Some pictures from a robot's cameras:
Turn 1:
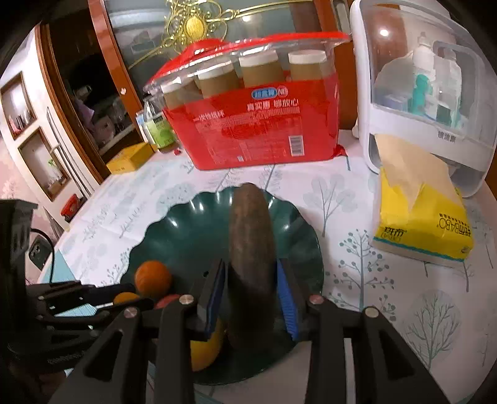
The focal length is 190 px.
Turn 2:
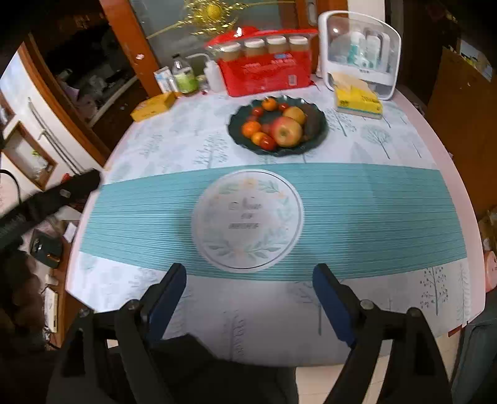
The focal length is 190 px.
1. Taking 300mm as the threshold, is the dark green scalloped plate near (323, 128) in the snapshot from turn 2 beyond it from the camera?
Yes
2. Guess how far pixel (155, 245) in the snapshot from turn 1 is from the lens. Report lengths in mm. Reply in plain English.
Pixel (155, 245) in the snapshot from turn 1 sits about 244mm away.
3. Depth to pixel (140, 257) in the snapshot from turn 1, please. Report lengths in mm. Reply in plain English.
Estimated at 228mm.
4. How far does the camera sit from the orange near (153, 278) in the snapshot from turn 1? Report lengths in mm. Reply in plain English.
About 179mm from the camera.
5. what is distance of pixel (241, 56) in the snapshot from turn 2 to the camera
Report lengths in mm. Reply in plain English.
Somewhere near 414mm.
